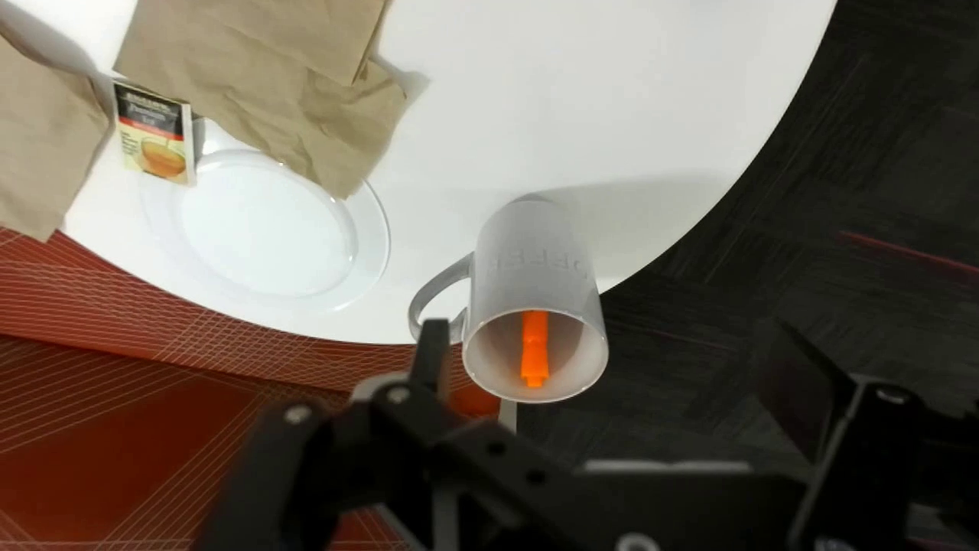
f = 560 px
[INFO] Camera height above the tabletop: 34.8 cm
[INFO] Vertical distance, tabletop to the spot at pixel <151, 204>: 0.0 cm
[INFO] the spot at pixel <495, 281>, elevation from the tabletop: 9.4 cm
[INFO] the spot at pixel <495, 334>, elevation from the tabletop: 8.2 cm
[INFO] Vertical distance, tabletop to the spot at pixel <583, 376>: 10.2 cm
